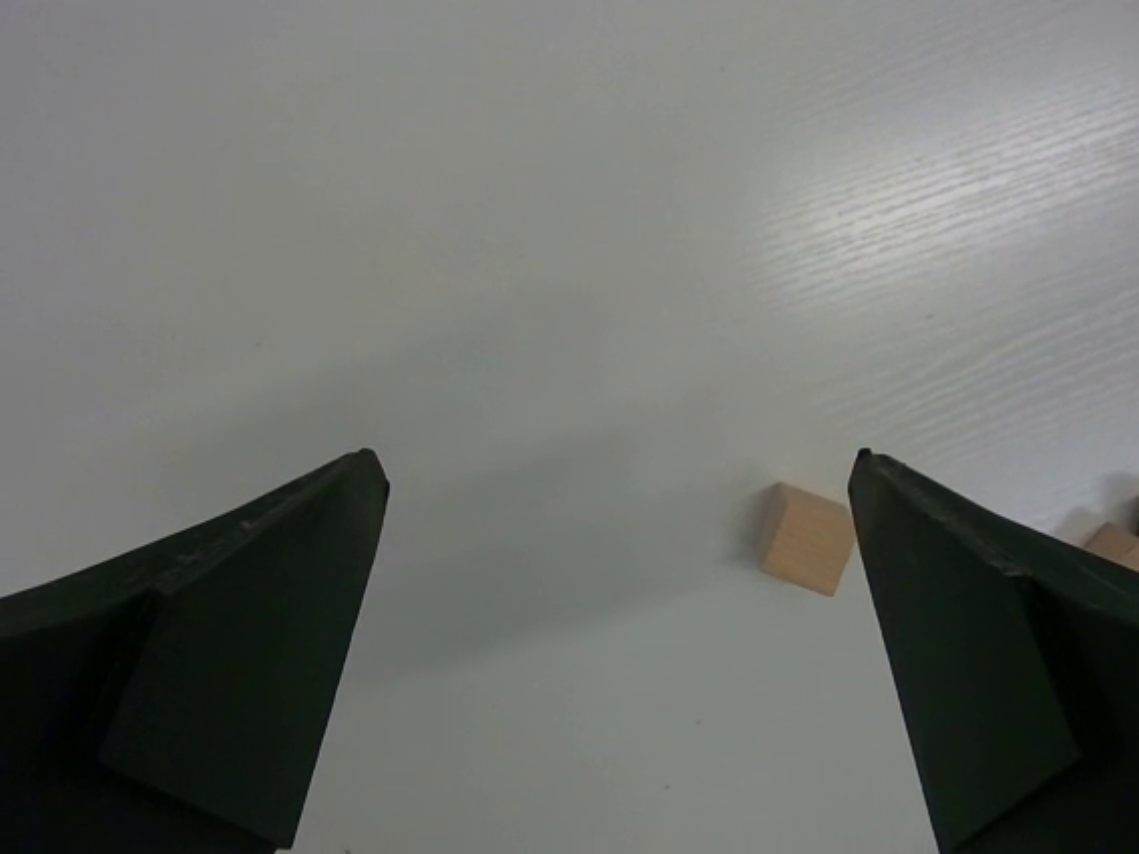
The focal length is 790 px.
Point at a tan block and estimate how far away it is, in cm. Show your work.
Pixel: (808, 543)
Edge pixels: (792, 581), (821, 497)
Size in the image = sqrt((821 - 792)^2 + (581 - 497)^2) = 89 px
Actual size: about 3.4 cm
Distance from the camera = focal length * actual size / size in the image = 790 * 3.4 / 89 = 30.2 cm
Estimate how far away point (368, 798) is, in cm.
34.6
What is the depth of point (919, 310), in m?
0.312
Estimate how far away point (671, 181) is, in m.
0.311
